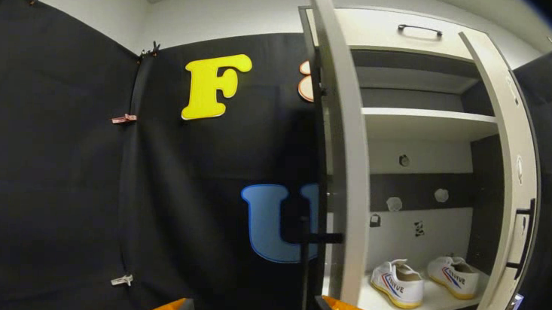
Prompt: Depth to the spot at <65, 206>, please. Measure in centimetres.
Response: The camera is 52.5 cm from the spot at <65, 206>.

Prompt: The spot at <396, 193> and the spot at <279, 113>: which of them is farther from the lens?
Response: The spot at <279, 113> lies farther out.

Prompt: Compare the depth of the spot at <368, 41> and the spot at <389, 130>; which is closer to the camera?
Response: Pretty sure it's the spot at <368, 41>.

Prompt: Need depth of the spot at <426, 177> from the camera. Measure in centimetres.
Response: Estimated at 61.1 cm.

Prompt: Please tell me the depth of the spot at <361, 40> as seen from the camera. Measure in centimetres.
Response: 43.8 cm.

